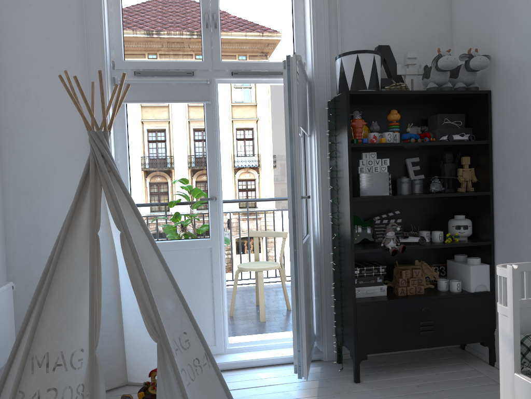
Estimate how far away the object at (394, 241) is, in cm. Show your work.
Edges: (390, 222), (401, 253)
Actual size ≈ 18.6 cm
Size in the image = √((401 − 390)² + (253 − 222)²) = 33 px
Focal length ≈ 460 px
Depth = focal length × actual size ÷ size in the image = 460 × 18.6 ÷ 33 = 259.3 cm
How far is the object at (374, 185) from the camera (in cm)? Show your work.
Edges: (359, 184), (388, 184)
Actual size ≈ 17.4 cm
Size in the image = 388 − 359 = 29 px
Depth = focal length × actual size ÷ size in the image = 460 × 17.4 ÷ 29 = 276.0 cm
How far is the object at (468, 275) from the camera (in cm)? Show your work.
Edges: (447, 273), (489, 273)
Actual size ≈ 27.1 cm
Size in the image = 489 − 447 = 42 px
Depth = focal length × actual size ÷ size in the image = 460 × 27.1 ÷ 42 = 296.8 cm
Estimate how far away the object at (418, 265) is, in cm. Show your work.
Edges: (384, 283), (438, 273)
Actual size ≈ 35.1 cm
Size in the image = √((438 − 384)² + (283 − 273)²) = 55 px
Depth = focal length × actual size ÷ size in the image = 460 × 35.1 ÷ 55 = 293.6 cm
